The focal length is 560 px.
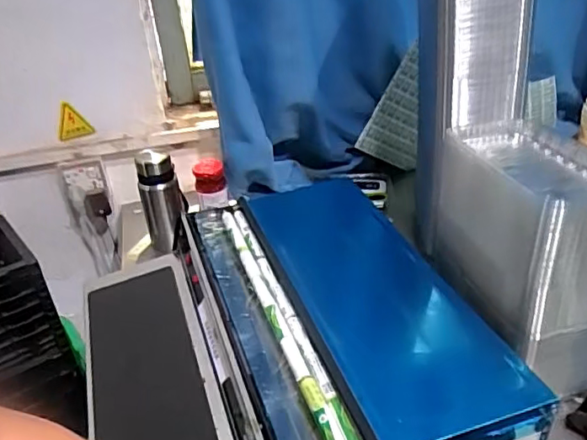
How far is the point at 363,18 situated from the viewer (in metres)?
1.186

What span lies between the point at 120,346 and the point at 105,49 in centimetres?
63.2

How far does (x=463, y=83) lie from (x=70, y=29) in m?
0.881

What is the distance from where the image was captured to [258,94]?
3.703ft

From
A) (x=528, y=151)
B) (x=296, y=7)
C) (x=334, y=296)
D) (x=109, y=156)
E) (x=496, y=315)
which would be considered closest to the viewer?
(x=496, y=315)

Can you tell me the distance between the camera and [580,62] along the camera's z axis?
57.98 inches

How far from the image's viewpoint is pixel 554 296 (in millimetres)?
617

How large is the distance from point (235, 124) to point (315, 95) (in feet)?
0.611

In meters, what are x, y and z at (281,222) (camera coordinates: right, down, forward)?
(-0.017, 0.005, 0.809)

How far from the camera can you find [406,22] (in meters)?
1.206

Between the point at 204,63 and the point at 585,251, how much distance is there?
81.0cm

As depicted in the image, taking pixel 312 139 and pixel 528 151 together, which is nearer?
pixel 528 151

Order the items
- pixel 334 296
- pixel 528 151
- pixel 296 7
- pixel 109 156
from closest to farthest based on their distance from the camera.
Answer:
pixel 528 151, pixel 334 296, pixel 296 7, pixel 109 156

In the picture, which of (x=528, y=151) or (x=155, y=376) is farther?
(x=155, y=376)

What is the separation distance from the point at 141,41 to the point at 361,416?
950 mm

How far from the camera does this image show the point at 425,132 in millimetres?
1239

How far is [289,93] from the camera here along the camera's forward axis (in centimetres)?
113.6

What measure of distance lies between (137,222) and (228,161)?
26.4 centimetres

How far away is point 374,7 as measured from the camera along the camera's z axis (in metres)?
1.173

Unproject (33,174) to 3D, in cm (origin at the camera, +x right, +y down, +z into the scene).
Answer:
(-54.1, -9.3, 117.0)

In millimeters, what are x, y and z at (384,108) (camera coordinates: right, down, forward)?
(191, -234, 1217)

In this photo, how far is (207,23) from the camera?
1.091 metres

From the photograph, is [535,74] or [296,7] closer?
[296,7]
